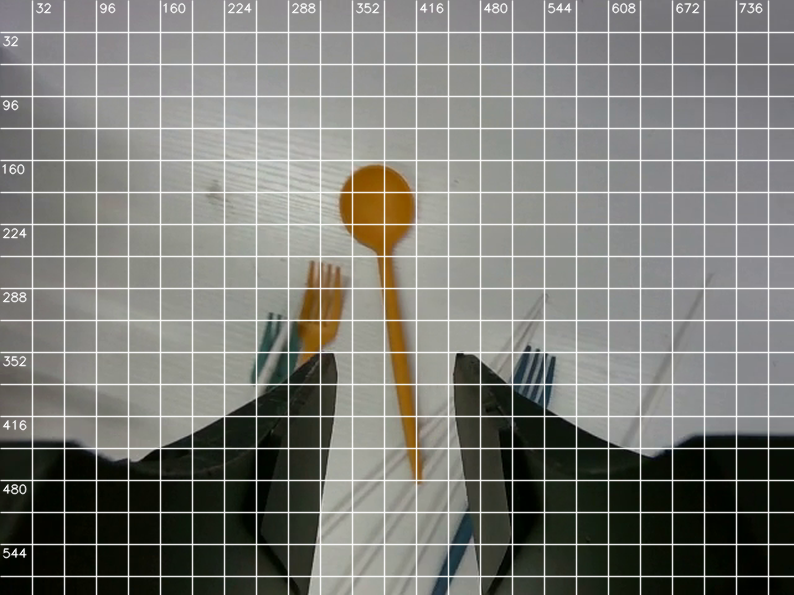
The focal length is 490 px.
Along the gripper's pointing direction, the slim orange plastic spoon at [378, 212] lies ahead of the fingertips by 5.2 inches.
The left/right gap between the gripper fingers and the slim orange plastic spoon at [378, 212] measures 0.3 inches to the left.
